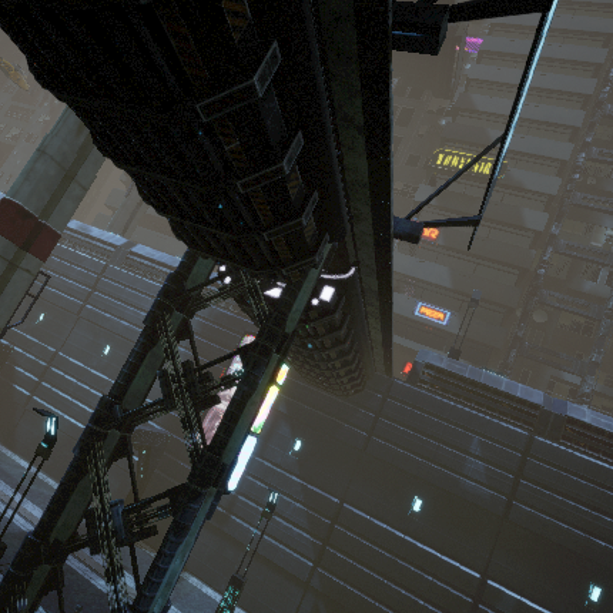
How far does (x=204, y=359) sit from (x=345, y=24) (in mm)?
20255

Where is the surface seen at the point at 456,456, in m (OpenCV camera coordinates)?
(6.31, 6.43, 20.23)

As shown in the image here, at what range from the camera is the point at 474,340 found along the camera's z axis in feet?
103

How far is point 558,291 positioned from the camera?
34.6 meters

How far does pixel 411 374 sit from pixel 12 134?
58416mm

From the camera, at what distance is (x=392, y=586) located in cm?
1890

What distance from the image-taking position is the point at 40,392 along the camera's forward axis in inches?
972

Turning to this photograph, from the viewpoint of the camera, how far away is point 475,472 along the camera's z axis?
65.3 ft

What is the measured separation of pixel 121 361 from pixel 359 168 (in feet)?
69.1

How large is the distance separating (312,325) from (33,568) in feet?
25.3

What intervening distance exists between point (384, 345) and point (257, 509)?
32.3 feet

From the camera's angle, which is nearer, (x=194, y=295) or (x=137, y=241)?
(x=194, y=295)

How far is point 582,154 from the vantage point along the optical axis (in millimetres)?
35541

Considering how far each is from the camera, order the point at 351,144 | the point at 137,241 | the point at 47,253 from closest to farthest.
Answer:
the point at 351,144 → the point at 47,253 → the point at 137,241

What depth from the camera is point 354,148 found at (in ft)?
24.3

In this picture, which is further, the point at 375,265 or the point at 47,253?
the point at 47,253

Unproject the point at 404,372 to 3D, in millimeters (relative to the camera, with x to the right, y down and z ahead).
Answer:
(6857, 4779, 33774)

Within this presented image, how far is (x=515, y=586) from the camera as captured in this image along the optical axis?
728 inches

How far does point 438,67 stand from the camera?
3699 cm

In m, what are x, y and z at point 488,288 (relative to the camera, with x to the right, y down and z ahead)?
(12.14, -1.21, 32.43)

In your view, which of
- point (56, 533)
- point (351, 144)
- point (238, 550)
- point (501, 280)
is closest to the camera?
point (351, 144)

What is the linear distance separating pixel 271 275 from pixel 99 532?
5.90m

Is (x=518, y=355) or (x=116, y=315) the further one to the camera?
(x=518, y=355)
